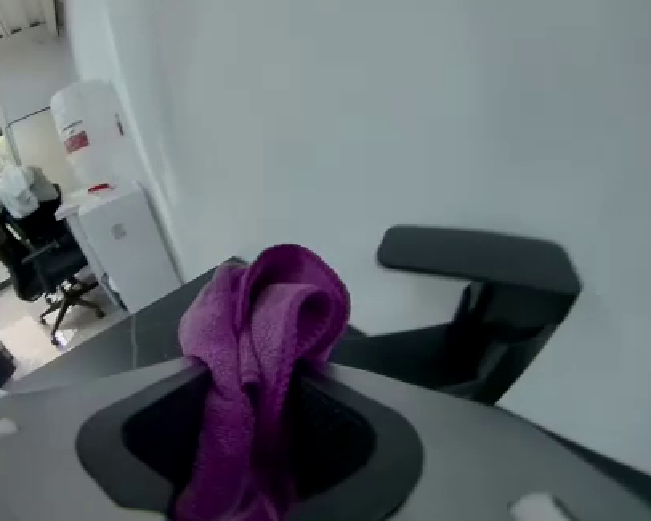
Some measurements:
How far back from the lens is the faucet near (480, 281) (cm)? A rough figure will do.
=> 11
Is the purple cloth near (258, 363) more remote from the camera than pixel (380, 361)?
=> no
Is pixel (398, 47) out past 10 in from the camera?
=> no
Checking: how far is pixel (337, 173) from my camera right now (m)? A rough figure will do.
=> 0.22
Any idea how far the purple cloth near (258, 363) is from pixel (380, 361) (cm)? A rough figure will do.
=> 8
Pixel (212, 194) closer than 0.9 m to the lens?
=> yes
